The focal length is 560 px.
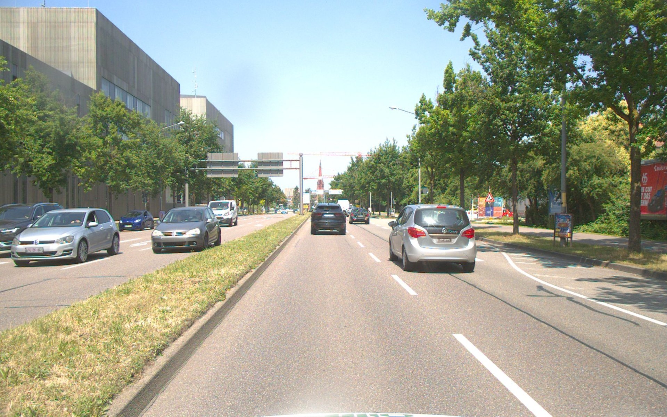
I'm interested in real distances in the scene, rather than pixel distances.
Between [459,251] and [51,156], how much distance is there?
2862cm

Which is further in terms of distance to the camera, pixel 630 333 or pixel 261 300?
pixel 261 300

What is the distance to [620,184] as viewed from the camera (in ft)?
111

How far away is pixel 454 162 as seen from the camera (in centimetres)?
3729

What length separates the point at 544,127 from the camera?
23.9 m

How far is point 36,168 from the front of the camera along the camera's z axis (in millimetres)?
31984

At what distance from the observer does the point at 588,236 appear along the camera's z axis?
84.1 feet

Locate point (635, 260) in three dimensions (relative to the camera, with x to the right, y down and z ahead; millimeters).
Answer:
(7821, 1402, 14793)

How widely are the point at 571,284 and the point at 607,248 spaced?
9057mm

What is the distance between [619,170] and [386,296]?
31579 millimetres

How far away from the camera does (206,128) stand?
7496 cm

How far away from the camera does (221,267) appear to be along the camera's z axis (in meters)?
11.5

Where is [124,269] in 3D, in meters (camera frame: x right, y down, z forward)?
(-5.11, 1.45, 13.34)

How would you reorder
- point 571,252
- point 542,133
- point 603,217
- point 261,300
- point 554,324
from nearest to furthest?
point 554,324 → point 261,300 → point 571,252 → point 542,133 → point 603,217

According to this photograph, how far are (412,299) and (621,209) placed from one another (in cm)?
2750

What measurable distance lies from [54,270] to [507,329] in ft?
37.1

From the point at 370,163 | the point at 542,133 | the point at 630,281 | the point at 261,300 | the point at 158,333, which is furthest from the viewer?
the point at 370,163

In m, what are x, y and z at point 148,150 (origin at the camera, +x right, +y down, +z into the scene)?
(-18.17, -5.00, 53.52)

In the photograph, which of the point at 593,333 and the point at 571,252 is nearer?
the point at 593,333

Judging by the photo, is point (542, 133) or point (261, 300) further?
point (542, 133)

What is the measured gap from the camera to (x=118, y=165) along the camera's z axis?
43.9 m

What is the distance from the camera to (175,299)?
25.4ft

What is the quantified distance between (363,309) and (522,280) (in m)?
4.87
